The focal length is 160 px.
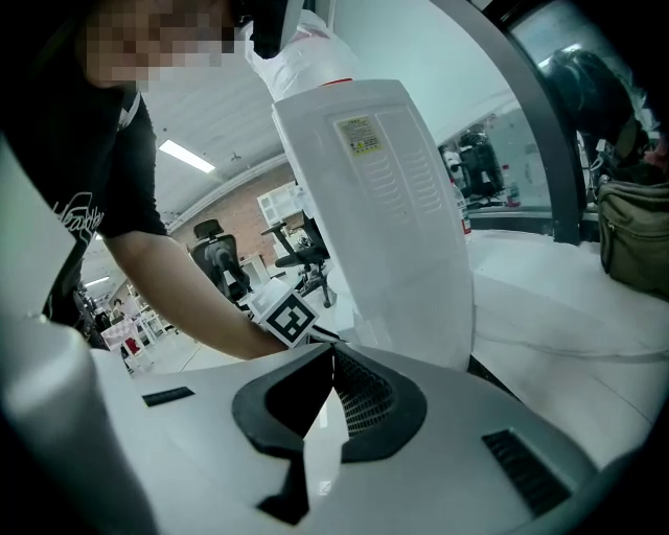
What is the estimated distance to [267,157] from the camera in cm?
318.7

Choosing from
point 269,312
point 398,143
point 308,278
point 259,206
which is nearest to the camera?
point 269,312

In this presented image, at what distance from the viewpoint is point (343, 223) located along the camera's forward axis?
0.250 meters

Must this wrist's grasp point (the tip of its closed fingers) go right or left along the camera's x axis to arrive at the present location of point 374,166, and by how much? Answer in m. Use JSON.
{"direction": "right", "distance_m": 0.075}

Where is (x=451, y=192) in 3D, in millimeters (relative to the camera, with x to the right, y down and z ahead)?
(234, -144, 259)

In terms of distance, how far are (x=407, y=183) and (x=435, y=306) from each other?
10.14 inches

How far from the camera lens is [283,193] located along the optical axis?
3.339m

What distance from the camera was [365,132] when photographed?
22.2cm

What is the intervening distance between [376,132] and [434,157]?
0.123m

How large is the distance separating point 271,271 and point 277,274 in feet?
0.575

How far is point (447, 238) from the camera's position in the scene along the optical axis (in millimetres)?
275

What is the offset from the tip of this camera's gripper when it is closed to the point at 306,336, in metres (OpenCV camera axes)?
(-0.035, 0.058, 0.122)

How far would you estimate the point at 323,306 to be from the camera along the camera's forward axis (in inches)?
52.86

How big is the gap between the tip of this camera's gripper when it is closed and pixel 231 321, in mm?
163

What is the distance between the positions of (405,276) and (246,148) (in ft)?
12.599

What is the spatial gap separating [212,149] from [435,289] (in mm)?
3694

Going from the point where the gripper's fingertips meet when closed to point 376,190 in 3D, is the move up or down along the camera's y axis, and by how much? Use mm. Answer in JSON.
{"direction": "up", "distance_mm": 176}

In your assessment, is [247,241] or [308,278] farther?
[247,241]

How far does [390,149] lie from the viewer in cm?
23.2

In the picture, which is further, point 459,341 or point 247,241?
point 247,241

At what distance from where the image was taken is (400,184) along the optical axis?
9.69 inches

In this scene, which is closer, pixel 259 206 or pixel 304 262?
pixel 304 262

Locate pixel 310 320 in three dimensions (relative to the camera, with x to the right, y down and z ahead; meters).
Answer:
(-0.034, 0.082, 0.222)

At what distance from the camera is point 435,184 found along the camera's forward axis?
9.93 inches

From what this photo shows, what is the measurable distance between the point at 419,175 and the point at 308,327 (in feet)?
1.056

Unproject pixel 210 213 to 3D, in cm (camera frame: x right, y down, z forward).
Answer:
(-315.0, -129.7, 332.0)

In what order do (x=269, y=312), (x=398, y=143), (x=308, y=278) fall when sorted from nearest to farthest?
1. (x=269, y=312)
2. (x=398, y=143)
3. (x=308, y=278)
